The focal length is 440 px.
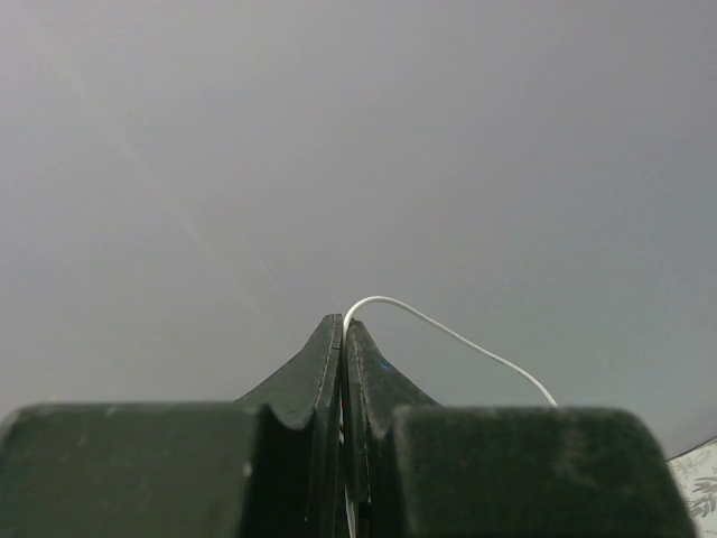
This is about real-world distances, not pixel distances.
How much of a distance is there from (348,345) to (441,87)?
1.092 feet

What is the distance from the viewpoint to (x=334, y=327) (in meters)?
0.128

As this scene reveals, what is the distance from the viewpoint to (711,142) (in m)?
0.378

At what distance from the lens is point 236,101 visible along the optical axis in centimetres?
39.8

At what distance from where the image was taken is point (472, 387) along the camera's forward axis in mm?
474

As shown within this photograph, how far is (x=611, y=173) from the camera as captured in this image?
0.393 m

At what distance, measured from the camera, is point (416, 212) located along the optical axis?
0.419 meters

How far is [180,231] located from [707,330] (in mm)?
535

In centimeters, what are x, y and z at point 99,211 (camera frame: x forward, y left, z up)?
(44.0, 25.3, 6.2)

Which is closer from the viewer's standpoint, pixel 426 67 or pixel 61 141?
pixel 426 67

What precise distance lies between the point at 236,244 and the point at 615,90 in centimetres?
37.1

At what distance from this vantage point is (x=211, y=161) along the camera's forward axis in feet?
1.371

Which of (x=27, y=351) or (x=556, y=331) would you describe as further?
(x=27, y=351)

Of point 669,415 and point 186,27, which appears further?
point 669,415

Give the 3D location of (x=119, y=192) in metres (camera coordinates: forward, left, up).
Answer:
(0.432, 0.228, 0.080)

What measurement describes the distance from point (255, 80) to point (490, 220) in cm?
25.0

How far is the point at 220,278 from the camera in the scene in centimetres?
45.5

